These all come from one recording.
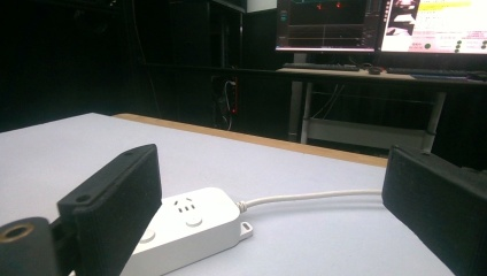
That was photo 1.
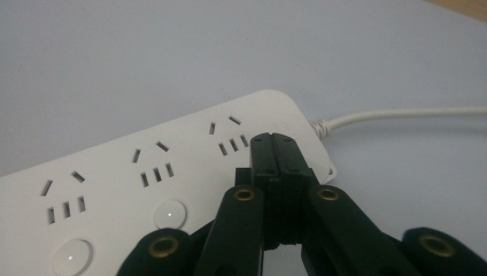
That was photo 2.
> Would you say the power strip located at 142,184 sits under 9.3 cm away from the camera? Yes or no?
No.
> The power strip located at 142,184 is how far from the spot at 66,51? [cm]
The distance from the spot at 66,51 to the power strip located at 142,184 is 14.7 cm.
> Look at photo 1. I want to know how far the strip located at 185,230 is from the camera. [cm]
The strip located at 185,230 sits 21.8 cm from the camera.
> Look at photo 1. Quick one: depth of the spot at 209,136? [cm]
The range from the camera to the spot at 209,136 is 53.9 cm.
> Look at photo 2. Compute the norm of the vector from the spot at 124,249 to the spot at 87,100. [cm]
Measured point to point, the spot at 124,249 and the spot at 87,100 are 11.7 cm apart.
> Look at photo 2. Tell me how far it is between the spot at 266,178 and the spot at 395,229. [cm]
The spot at 266,178 and the spot at 395,229 sit about 12.4 cm from each other.
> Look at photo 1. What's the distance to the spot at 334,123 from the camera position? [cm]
As far as I can tell, the spot at 334,123 is 179.0 cm from the camera.
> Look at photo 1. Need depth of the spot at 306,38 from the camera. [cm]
The distance between the lens and the spot at 306,38 is 162.7 cm.
